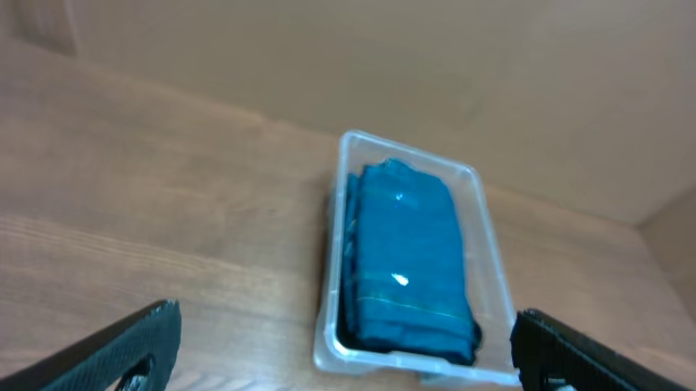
[request] What distance along the pointing axis separates the jaws from the garment located at 407,310? No need to be exact.
[reply] 11 in
[request] Does the garment located at 407,310 appear on the left or right relative to the tool tip?
[reply] right
